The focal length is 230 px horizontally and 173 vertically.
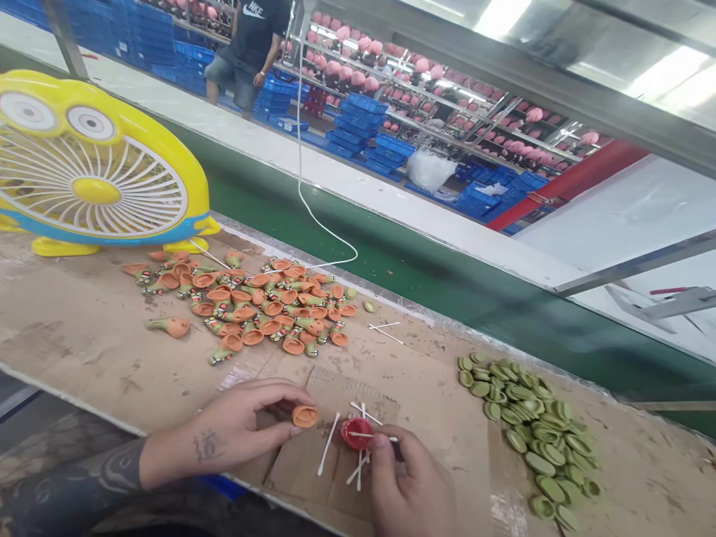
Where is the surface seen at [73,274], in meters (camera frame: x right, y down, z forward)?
(-0.432, 0.011, 0.285)

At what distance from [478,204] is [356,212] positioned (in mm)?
3463

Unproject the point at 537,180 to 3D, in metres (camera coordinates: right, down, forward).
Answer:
(2.167, -1.450, 3.333)

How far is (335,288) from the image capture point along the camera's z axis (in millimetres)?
457

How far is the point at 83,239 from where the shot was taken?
284 mm

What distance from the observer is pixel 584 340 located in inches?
31.39

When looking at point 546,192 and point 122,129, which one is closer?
point 122,129

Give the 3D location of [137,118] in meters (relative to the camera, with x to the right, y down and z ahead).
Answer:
(-0.245, -0.222, 0.223)

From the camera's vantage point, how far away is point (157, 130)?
23.8 cm

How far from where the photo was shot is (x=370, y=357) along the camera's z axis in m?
0.405

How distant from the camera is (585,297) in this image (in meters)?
1.050

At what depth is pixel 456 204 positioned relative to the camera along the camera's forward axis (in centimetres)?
372.3

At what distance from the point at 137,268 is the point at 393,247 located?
1.977 feet

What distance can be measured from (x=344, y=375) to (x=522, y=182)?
13.982 ft

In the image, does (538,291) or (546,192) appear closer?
(538,291)

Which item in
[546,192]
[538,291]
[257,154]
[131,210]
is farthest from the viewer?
[546,192]

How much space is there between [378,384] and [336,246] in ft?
1.318

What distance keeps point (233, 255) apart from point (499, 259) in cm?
94.9

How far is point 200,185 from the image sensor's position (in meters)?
0.304

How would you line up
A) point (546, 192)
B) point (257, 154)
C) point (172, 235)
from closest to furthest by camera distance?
point (172, 235) → point (257, 154) → point (546, 192)

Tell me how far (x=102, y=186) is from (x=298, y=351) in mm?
382

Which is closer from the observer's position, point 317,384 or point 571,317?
point 317,384

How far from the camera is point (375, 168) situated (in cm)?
327.8
